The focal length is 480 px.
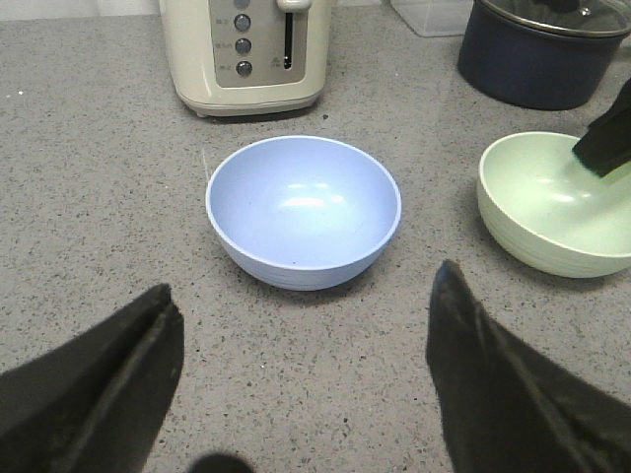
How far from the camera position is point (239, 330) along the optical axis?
0.318m

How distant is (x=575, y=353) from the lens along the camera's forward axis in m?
0.322

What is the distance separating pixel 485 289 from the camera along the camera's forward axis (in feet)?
1.164

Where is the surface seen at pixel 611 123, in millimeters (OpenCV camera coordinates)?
(212, -66, 351)

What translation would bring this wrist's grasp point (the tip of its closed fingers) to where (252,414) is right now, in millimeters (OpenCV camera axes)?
(-36, 81, 164)

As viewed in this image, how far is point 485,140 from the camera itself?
48.7cm

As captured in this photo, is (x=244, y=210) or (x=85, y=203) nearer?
(x=244, y=210)

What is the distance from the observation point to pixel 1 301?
323 mm

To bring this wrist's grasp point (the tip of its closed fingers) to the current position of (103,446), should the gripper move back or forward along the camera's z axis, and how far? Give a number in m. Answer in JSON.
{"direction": "back", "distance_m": 0.041}

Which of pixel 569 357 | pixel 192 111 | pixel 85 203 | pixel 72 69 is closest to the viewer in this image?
pixel 569 357

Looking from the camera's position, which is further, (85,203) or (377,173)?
(85,203)

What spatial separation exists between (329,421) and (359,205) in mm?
159

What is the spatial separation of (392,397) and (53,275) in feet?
0.795

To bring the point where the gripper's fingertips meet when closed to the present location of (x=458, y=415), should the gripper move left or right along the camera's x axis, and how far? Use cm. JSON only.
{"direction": "right", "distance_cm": 3.0}

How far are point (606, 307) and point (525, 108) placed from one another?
0.259 meters

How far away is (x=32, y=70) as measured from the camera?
52.6 cm

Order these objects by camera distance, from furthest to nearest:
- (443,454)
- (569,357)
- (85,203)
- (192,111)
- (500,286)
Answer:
(192,111), (85,203), (500,286), (569,357), (443,454)

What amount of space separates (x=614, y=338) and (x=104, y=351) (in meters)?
0.352

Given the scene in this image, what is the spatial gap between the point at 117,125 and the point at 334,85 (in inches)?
9.13

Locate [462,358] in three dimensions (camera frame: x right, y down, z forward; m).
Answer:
(0.030, 0.029, 0.100)

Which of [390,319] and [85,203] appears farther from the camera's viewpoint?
[85,203]

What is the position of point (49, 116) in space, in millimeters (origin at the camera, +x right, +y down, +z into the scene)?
(-255, -95, 469)

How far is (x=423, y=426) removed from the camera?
0.282 m

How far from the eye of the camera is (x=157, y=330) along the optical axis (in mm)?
96

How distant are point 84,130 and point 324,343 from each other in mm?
310

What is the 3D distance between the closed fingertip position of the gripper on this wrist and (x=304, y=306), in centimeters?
22.0

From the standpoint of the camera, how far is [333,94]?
0.531 meters
